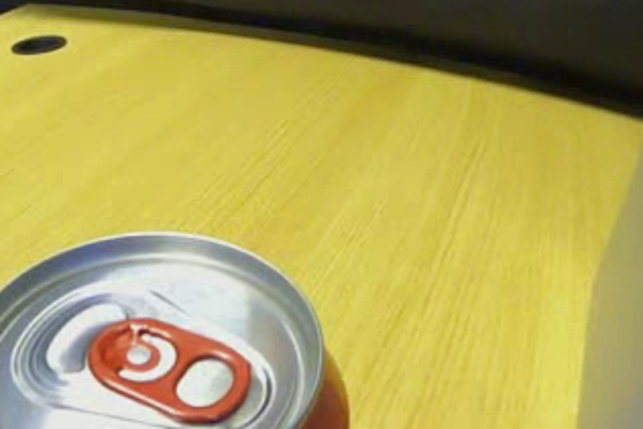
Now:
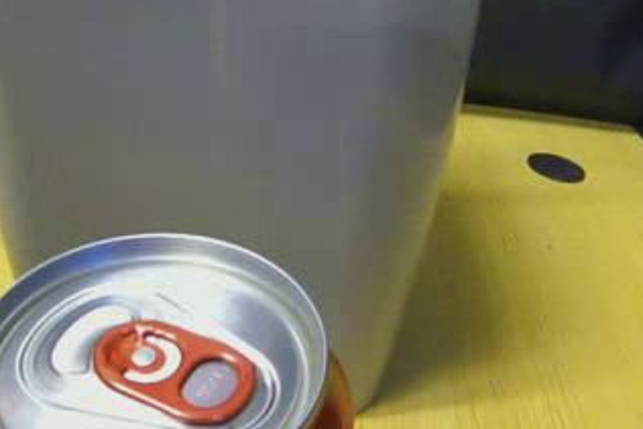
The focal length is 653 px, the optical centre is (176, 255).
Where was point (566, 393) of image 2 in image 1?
out of view
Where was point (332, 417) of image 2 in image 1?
on the gripper
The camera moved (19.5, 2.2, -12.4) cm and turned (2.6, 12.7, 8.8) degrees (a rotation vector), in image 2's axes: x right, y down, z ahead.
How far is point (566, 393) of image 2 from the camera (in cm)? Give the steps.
Match in image 1: out of view, so can't triangulate
Estimated depth ≈ 28.4 cm
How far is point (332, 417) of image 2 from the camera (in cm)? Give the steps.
Match in image 1: it moves with the camera, so can't triangulate
Estimated depth ≈ 10.4 cm
